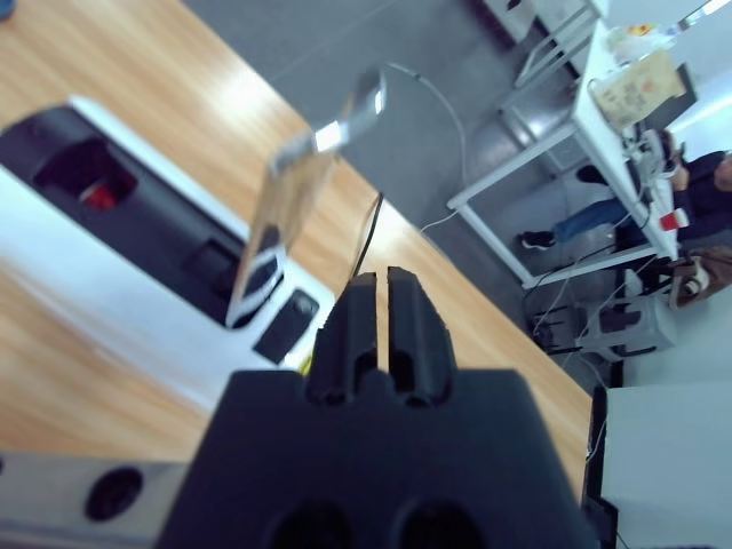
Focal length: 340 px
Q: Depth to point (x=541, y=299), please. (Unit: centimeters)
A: 212.9 cm
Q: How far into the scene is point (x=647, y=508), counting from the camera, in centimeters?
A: 157.2 cm
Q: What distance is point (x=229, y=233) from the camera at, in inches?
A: 8.4 in
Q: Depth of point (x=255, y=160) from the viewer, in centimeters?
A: 47.6 cm
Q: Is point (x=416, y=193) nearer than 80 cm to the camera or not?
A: no
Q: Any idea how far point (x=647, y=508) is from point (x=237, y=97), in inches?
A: 89.3 in
